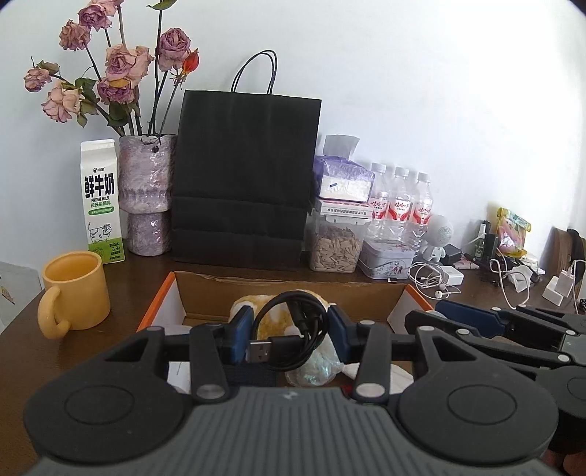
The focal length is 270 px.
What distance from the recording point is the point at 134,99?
0.351 m

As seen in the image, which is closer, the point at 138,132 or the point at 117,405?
the point at 117,405

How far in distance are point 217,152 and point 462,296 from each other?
0.574 metres

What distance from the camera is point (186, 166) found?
1.496ft

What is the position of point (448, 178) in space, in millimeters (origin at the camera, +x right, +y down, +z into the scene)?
(414, -174, 624)

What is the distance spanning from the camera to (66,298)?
24.8cm

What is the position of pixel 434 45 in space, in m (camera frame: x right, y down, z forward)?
(0.369, -0.512, 0.489)

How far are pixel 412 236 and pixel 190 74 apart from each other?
63.2 centimetres

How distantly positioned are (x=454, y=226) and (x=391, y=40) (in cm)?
52.3

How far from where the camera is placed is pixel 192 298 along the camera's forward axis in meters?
0.341

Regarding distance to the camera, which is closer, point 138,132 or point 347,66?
point 138,132

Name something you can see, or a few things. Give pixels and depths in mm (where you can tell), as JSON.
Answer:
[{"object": "coiled black USB cable", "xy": [293, 329]}, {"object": "cardboard box", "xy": [207, 292], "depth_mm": 339}]

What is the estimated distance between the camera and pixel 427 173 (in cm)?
61.3

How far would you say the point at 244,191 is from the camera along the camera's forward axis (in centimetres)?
48.0

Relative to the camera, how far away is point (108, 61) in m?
0.276

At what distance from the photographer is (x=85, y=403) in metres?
0.043

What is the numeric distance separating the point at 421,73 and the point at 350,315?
0.590m

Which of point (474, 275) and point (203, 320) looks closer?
point (203, 320)
